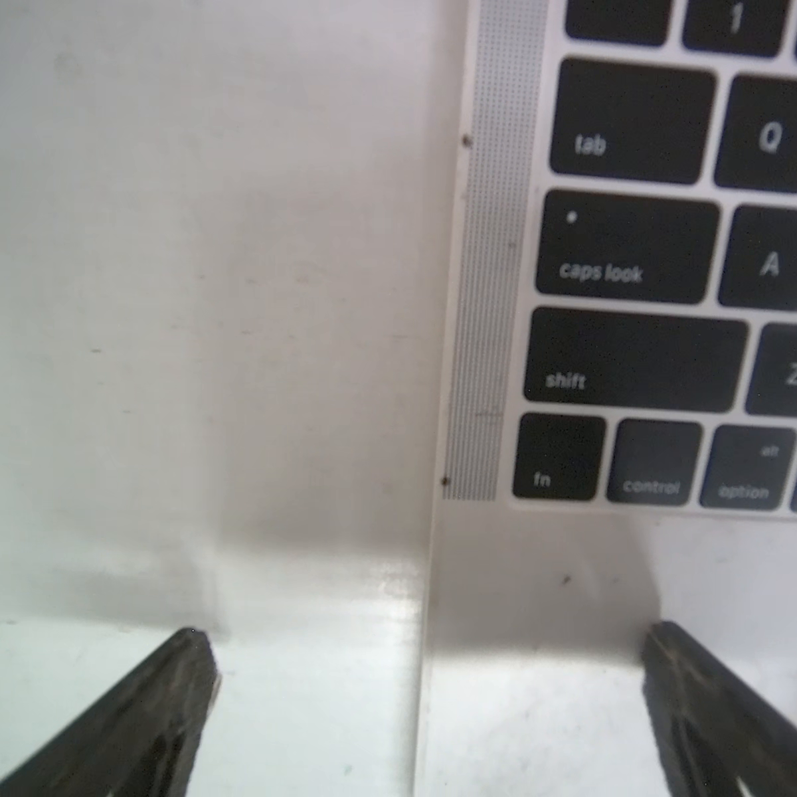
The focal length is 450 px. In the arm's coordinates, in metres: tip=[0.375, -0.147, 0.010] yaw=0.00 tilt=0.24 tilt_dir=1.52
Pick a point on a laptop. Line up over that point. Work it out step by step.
Laptop: at (761, 339)
Where the gripper would land: (428, 627)
Offset right in the image ≈ 0.062 m
Offset up in the image ≈ 0.061 m
Image right, in the arm's axes = (cos(yaw), sin(yaw)) = (cos(0.00), sin(0.00)) = (1.000, 0.000)
Image up, in the arm's axes = (-sin(yaw), cos(yaw)) = (0.000, 1.000)
Move = offset right × image right + offset up × image up = 0.062 × (1.000, 0.000) + 0.061 × (0.000, 1.000) = (0.062, 0.061) m
New position = tip + move = (0.375, -0.147) + (0.062, 0.061) = (0.437, -0.086) m
Distance to move = √(0.062² + 0.061²) = 0.087 m
Lined up already (within 0.02 m)? 0.087 ≥ 0.02, so no
